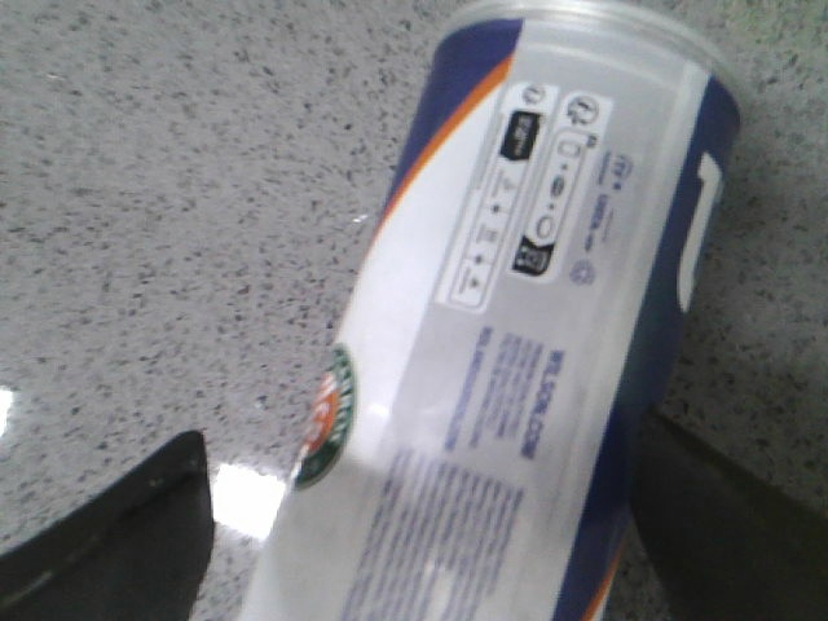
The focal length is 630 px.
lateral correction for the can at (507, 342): Right
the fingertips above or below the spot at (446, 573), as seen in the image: Above
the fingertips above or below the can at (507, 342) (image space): Below
